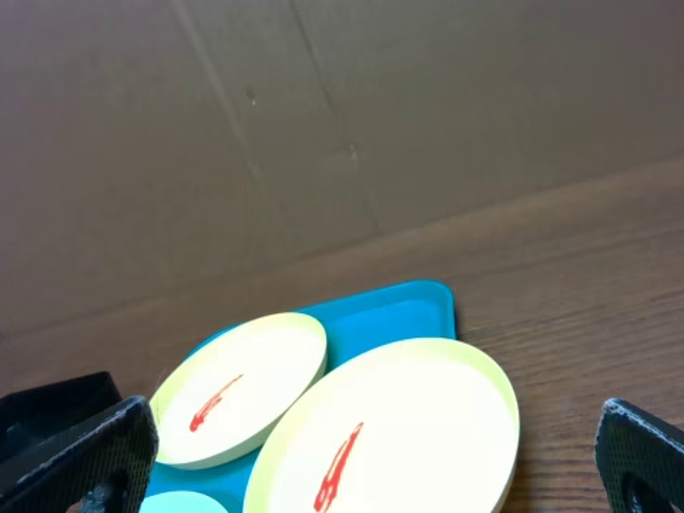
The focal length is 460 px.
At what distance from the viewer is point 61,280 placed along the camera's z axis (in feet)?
2.73

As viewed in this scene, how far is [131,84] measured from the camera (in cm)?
63.3

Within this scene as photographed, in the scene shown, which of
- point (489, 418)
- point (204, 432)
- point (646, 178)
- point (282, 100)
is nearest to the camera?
point (489, 418)

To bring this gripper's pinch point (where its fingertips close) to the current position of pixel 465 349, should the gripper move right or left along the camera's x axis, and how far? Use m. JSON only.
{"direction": "right", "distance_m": 0.083}

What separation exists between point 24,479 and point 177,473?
1.204 ft

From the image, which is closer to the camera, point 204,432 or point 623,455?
point 623,455

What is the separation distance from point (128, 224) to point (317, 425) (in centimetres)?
52.9

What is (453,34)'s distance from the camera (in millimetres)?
510

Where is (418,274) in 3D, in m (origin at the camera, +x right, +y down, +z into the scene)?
(0.088, 0.020, 0.524)

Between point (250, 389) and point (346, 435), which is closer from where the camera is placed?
point (346, 435)

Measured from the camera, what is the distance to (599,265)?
405 millimetres

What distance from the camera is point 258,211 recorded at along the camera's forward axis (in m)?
0.67

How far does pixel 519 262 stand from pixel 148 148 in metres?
0.53

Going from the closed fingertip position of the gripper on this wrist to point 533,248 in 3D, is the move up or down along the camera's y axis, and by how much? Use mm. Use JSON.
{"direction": "up", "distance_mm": 43}

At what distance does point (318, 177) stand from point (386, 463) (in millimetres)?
412

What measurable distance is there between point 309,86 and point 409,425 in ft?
1.40

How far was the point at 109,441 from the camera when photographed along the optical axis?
0.272 ft

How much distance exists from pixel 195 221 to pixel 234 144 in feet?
0.47

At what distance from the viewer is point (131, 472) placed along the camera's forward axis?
90mm

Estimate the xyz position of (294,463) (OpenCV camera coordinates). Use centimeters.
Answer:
(-3.3, 14.7, 33.1)

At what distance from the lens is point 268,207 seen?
0.67 meters

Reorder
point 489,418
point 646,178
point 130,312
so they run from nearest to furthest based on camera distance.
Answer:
point 489,418, point 646,178, point 130,312

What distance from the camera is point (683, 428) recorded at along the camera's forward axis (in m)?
0.25

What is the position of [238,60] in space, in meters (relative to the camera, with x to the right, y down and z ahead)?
(-0.128, -0.244, 0.583)

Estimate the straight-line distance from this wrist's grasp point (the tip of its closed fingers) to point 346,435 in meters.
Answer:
0.26

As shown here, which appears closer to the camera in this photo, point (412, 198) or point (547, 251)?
point (547, 251)

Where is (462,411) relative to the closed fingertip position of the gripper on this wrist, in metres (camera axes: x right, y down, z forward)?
(0.075, 0.070, 0.212)
